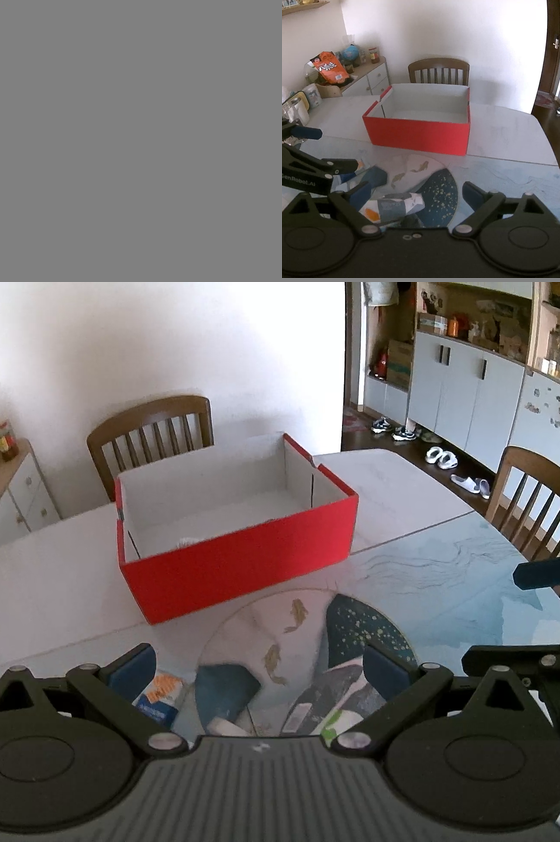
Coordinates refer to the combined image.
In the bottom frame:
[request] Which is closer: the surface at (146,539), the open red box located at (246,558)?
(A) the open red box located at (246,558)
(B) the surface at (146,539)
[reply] (A) the open red box located at (246,558)
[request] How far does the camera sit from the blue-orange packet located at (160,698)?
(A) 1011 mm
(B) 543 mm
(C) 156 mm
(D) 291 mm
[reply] (D) 291 mm
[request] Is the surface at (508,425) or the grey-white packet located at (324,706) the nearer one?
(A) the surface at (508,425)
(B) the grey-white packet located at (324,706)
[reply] (B) the grey-white packet located at (324,706)
